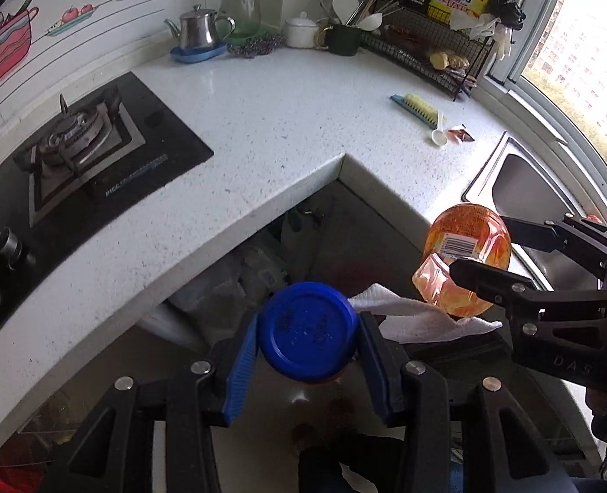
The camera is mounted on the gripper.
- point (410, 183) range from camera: 31.9 centimetres
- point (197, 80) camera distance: 39.3 centimetres
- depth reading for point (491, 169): 37.5 centimetres
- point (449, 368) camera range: 47.9 centimetres
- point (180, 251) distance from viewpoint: 24.0 centimetres
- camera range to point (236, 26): 46.3 centimetres
